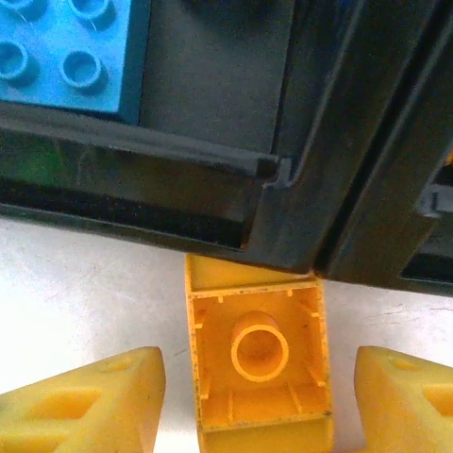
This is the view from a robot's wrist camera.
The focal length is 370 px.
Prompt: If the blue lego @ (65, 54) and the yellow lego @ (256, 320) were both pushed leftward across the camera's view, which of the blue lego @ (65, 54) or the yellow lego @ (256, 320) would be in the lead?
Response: the blue lego

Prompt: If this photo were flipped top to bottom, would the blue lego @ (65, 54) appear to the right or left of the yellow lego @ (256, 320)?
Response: left

